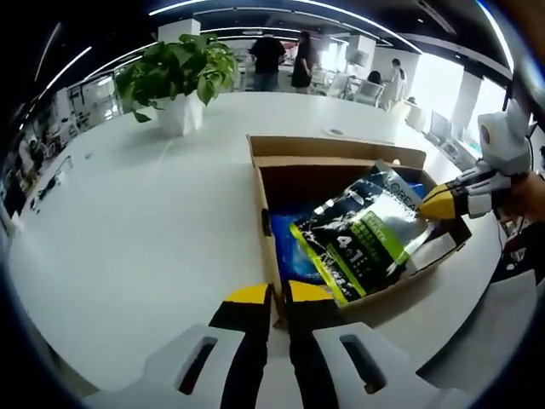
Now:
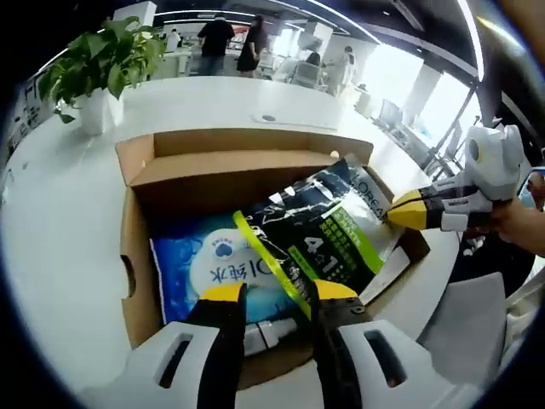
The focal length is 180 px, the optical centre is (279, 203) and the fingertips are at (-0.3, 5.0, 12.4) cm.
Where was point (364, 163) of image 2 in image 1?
[419, 167]
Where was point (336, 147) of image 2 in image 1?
[397, 156]
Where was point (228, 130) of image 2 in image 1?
[308, 139]
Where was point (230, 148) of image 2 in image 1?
[310, 154]
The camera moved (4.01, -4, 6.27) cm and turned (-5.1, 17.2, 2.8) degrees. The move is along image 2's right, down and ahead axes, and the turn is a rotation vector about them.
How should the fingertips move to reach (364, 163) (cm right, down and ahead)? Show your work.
Match in image 1: (419, 167)
Lens distortion: too large to triangulate
Estimated depth ≈ 25.1 cm
Right of the camera ≈ 13.2 cm
Down from the camera ≈ -6.2 cm
Offset = (right, down, depth) - fingertips = (13.2, -6.2, 25.1) - (-0.3, 5.0, 12.4) = (13.5, -11.2, 12.7) cm
Is that point where the fingertips would close? no
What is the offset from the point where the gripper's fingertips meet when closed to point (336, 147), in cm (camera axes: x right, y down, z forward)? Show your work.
Match in image 1: (397, 156)
Lens distortion: too large to triangulate
Estimated depth ≈ 29.8 cm
Right of the camera ≈ 10.2 cm
Down from the camera ≈ -9.8 cm
Offset = (right, down, depth) - fingertips = (10.2, -9.8, 29.8) - (-0.3, 5.0, 12.4) = (10.5, -14.8, 17.4) cm
Is that point where the fingertips would close? no
